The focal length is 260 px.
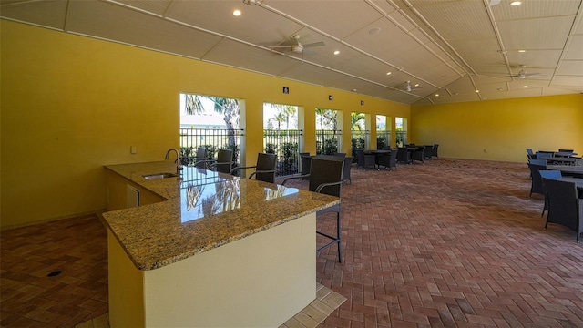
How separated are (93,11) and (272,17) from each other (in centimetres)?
269

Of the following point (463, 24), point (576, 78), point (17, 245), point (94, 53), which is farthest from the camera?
point (576, 78)

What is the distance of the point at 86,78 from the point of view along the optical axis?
4199 mm

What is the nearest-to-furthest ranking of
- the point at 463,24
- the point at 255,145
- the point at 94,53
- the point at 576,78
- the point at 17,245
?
the point at 17,245, the point at 94,53, the point at 463,24, the point at 255,145, the point at 576,78

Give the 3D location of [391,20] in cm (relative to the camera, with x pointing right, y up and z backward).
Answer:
(203, 291, -530)

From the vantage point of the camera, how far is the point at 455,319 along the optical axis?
1.90 metres

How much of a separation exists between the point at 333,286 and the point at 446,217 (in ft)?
9.52

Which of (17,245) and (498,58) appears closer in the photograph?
(17,245)

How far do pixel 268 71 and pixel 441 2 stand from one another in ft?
13.3

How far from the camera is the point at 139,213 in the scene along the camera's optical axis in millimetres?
1523

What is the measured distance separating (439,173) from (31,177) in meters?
10.3

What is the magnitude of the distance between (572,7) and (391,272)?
556cm

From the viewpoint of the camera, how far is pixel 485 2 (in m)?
4.44

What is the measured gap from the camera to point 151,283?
108 centimetres

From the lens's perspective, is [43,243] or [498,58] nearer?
[43,243]

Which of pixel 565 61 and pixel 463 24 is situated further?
pixel 565 61

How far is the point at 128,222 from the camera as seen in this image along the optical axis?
1364 millimetres

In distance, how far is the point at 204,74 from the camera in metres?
5.76

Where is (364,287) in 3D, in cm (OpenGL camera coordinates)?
(64, -108, -229)

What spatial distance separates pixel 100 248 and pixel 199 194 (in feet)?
6.33

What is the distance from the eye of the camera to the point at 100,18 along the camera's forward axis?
12.8ft

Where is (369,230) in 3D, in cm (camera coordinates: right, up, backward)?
(110, -93, -367)

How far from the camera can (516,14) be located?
471 cm
